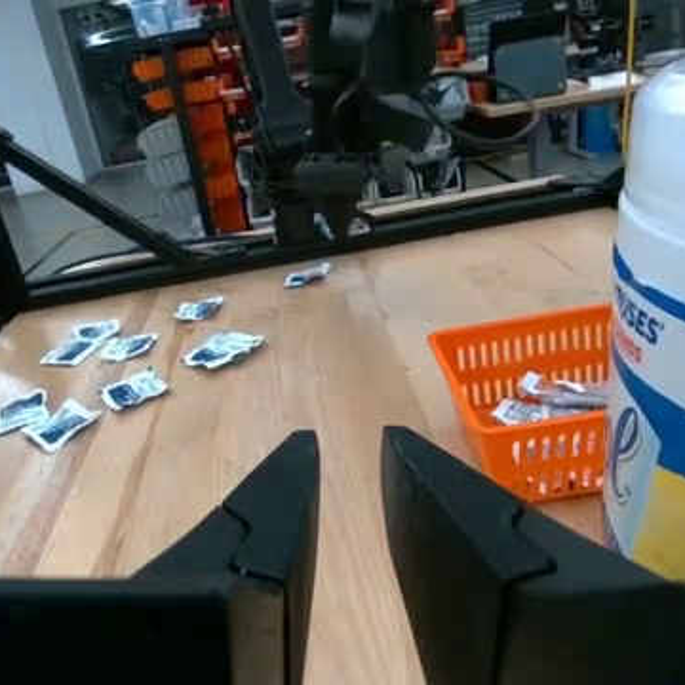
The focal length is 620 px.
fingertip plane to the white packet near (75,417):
0.34 meters.
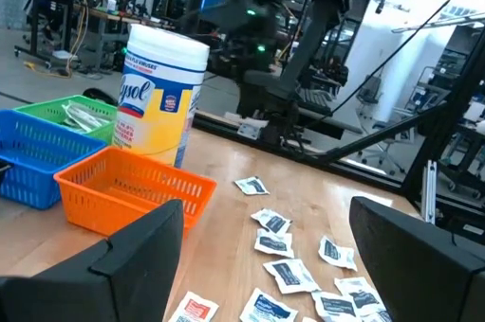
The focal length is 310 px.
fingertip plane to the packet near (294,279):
0.18 meters.
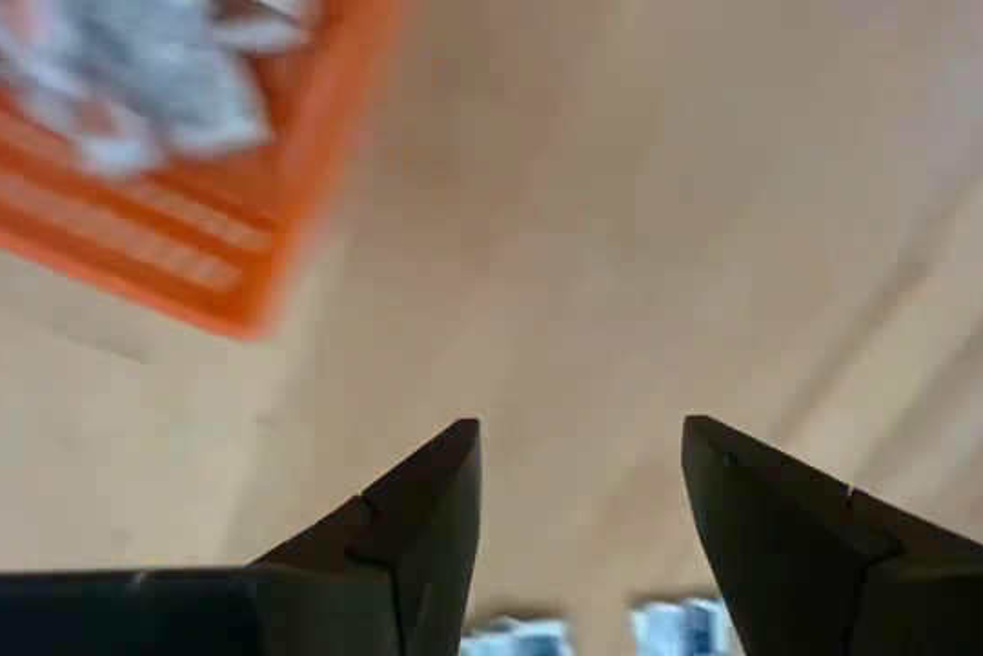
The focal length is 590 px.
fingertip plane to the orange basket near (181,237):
0.06 meters.
